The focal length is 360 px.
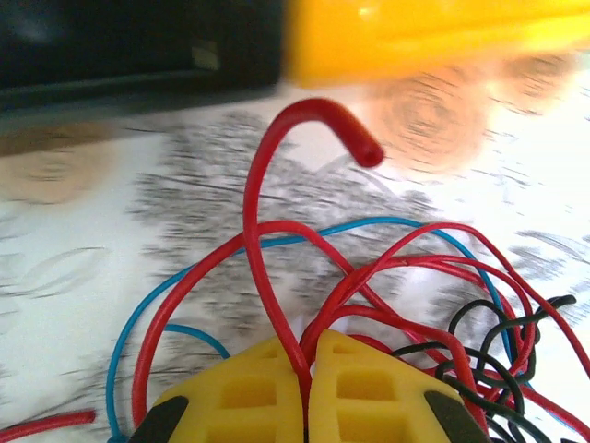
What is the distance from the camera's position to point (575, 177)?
12.0 cm

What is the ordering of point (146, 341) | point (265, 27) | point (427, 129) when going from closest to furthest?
point (265, 27) < point (146, 341) < point (427, 129)

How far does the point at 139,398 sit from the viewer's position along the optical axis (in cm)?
8.6

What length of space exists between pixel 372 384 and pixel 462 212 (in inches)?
2.51

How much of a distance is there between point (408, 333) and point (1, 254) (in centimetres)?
10.9

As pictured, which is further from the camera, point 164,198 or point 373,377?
point 164,198

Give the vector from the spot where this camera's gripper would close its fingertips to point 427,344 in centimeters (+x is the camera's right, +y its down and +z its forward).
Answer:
(3.5, 0.1, 0.8)

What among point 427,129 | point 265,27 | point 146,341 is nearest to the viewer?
point 265,27

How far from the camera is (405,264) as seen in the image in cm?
10.6

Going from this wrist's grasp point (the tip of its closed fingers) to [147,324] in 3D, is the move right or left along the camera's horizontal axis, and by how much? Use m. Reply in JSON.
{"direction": "left", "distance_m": 0.041}

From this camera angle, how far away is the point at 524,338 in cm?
11.0

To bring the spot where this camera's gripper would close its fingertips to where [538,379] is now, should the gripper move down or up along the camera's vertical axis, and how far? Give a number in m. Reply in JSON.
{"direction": "down", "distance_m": 0.017}

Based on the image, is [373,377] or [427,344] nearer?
[373,377]

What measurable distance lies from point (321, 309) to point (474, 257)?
52 mm

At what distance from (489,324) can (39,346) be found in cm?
12.7

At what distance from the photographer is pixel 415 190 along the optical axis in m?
0.108

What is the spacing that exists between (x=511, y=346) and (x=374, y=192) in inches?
2.55

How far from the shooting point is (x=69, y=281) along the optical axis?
0.089m

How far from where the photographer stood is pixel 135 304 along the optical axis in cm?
9.3

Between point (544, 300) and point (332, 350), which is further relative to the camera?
point (544, 300)

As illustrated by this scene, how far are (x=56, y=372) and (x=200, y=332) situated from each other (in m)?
0.036

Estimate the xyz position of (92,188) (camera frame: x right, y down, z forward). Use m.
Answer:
(-0.052, -0.008, 0.091)

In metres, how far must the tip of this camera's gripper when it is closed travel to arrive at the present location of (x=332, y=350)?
0.015

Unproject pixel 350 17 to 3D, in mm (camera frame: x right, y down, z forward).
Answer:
(9, -36, 63)

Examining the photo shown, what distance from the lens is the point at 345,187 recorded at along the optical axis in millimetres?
104

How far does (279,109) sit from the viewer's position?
0.100m

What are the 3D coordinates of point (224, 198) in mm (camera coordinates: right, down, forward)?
(-20, -6, 97)
